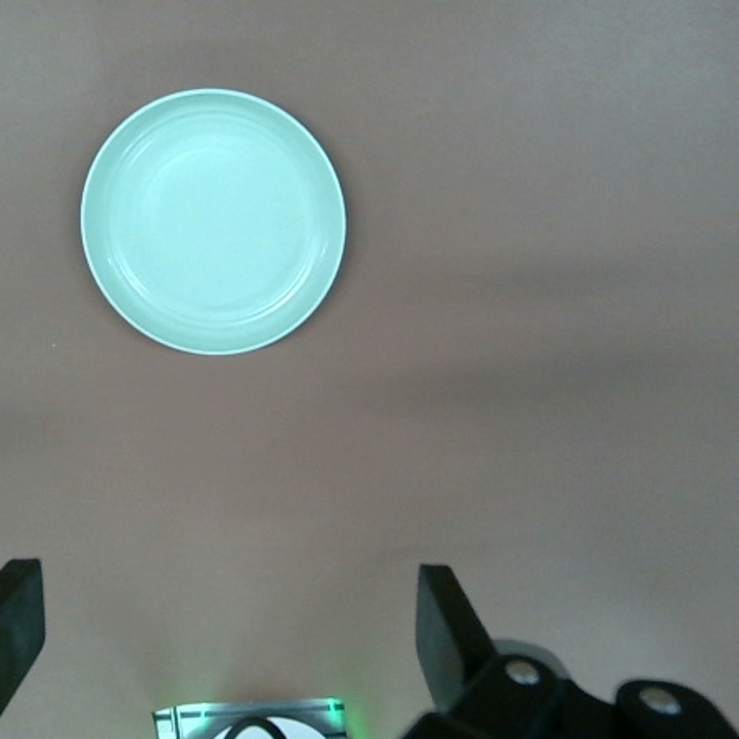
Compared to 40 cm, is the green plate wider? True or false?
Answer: False
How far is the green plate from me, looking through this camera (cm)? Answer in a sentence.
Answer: The camera is separated from the green plate by 49.8 cm.
